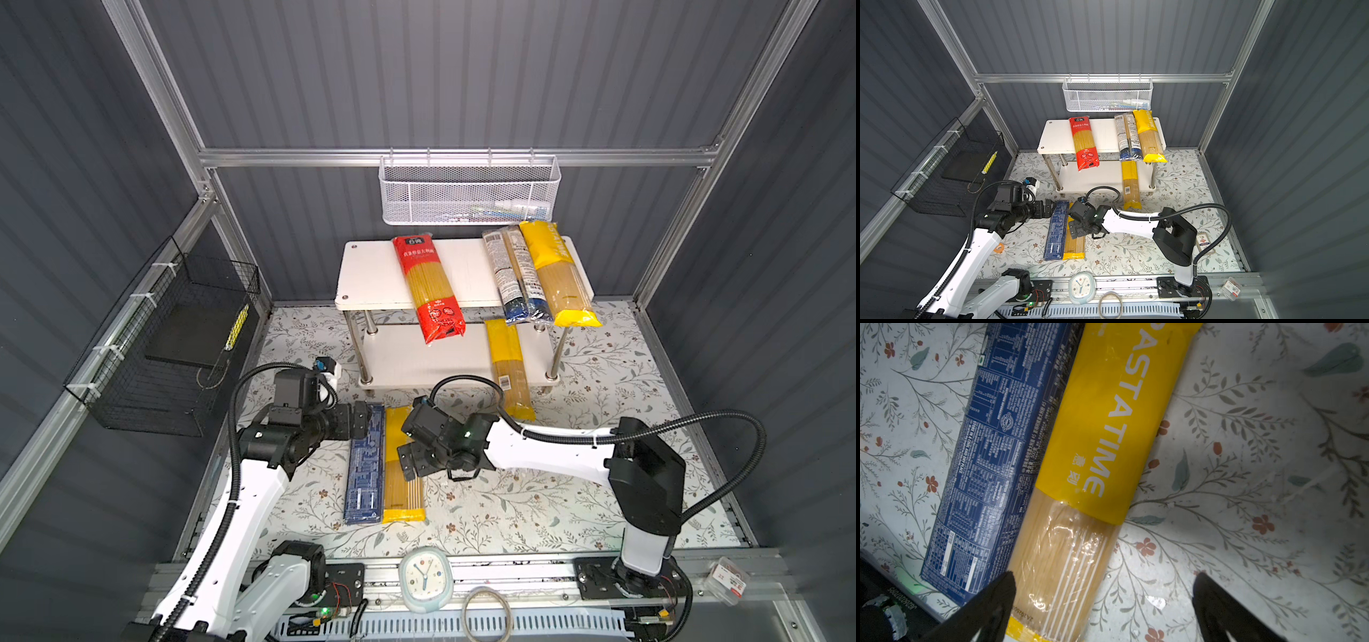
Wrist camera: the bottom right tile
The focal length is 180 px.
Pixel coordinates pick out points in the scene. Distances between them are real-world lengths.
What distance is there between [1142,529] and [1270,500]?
0.320 ft

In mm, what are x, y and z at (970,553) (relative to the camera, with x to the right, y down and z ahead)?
(-124, 57, 151)

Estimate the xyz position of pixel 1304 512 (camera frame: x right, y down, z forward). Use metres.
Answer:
(0.135, 0.020, 0.139)

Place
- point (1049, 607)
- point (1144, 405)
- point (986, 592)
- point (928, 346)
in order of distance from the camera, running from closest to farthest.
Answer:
point (986, 592) → point (1144, 405) → point (1049, 607) → point (928, 346)

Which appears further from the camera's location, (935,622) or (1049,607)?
(935,622)

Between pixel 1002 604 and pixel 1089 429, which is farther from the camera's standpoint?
pixel 1089 429

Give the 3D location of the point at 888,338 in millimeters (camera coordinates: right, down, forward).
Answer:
(-276, -165, 202)

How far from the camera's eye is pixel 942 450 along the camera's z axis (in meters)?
0.19

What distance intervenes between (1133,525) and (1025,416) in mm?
122

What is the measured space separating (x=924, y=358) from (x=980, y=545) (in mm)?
216

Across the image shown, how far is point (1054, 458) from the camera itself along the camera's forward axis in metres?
0.14

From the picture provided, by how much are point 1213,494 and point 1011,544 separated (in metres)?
0.18

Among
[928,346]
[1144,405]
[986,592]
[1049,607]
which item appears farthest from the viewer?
[928,346]

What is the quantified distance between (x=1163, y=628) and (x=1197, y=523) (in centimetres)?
8.9

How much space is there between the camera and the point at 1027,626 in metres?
0.15

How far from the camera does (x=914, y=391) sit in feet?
0.65

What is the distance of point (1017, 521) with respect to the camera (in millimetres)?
163

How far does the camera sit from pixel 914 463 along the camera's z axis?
7.96 inches

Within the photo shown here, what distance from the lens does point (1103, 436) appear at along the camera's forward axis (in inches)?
5.21

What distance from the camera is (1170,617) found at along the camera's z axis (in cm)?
15.8

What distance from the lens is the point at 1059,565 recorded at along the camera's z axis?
14.6 cm

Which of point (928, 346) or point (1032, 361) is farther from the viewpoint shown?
point (928, 346)

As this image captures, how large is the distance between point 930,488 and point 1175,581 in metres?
0.28
